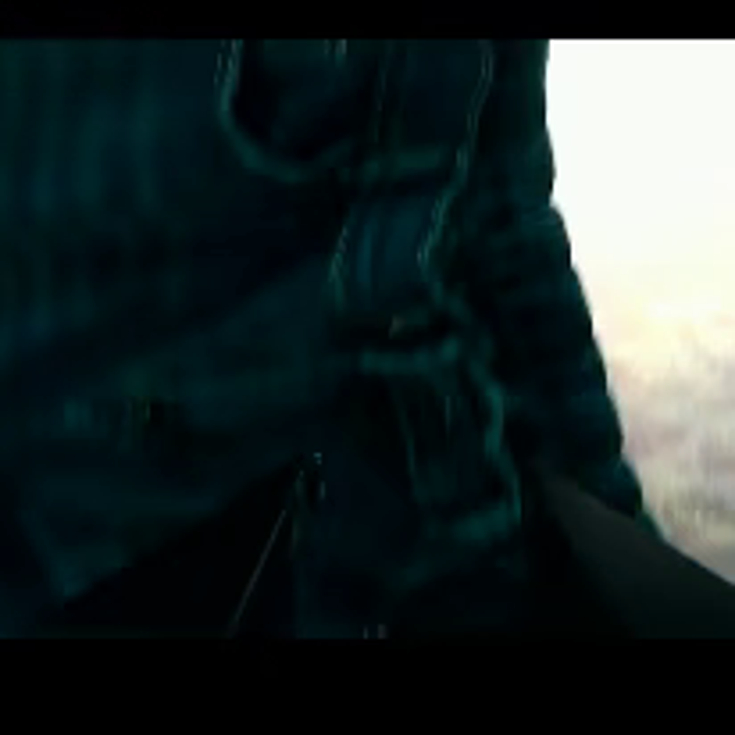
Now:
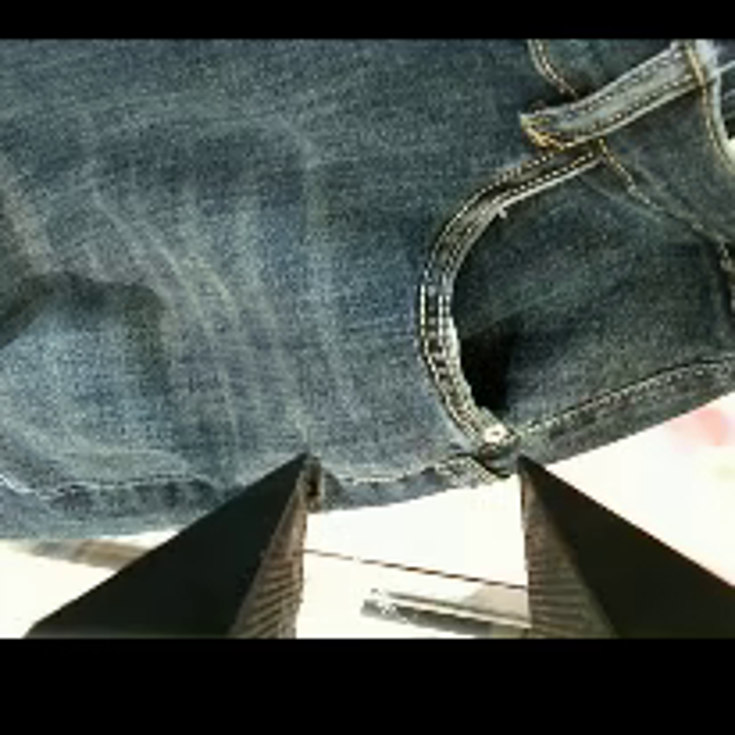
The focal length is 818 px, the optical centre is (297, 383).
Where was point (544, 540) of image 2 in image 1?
on the gripper
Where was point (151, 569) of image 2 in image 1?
on the gripper
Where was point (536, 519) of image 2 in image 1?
on the gripper
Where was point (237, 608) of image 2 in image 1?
on the gripper
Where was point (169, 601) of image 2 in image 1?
on the gripper
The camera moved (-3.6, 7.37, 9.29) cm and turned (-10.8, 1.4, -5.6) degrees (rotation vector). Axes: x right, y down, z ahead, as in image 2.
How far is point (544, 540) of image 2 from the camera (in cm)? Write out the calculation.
In image 1: it moves with the camera, so can't triangulate
Depth ≈ 14.1 cm
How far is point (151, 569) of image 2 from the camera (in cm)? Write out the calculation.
In image 1: it moves with the camera, so can't triangulate
Depth ≈ 11.5 cm
